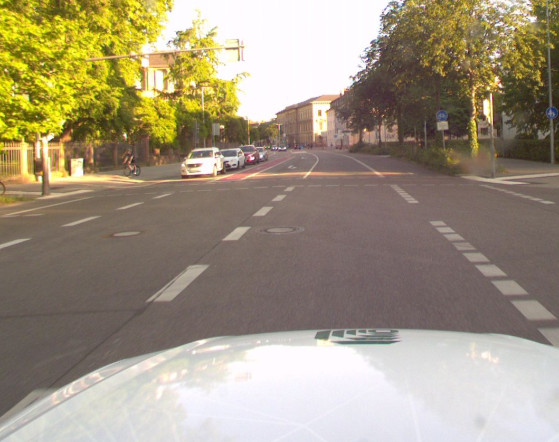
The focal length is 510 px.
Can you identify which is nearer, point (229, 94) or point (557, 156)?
point (557, 156)

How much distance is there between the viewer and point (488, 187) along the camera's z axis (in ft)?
52.1

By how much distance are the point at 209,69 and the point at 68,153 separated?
4018cm

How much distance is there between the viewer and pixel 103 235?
9.73 meters

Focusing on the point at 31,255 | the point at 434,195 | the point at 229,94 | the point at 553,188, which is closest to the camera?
the point at 31,255

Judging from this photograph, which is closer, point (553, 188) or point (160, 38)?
point (553, 188)

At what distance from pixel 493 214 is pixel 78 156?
29.6 metres

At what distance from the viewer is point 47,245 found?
9184 mm

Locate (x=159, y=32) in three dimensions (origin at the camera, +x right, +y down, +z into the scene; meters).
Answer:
(-14.60, -23.06, 63.18)

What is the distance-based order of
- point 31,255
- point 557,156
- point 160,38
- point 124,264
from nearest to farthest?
1. point 124,264
2. point 31,255
3. point 557,156
4. point 160,38

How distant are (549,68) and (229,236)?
86.4ft

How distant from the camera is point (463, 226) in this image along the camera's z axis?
28.5ft

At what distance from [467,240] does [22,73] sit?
18.2 m

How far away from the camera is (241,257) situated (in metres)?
7.13

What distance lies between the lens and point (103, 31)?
39.3m

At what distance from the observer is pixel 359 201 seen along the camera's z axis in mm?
12949

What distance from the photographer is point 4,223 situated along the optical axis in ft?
43.7

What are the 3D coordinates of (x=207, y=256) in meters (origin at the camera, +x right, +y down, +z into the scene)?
(-0.93, 0.45, 7.33)

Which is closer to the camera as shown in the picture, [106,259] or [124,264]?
[124,264]

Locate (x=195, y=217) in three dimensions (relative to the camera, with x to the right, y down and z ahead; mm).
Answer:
(-1750, -125, 11578)

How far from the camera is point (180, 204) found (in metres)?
14.9

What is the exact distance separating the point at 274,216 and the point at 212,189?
9.49m

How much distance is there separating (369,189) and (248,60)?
821 cm
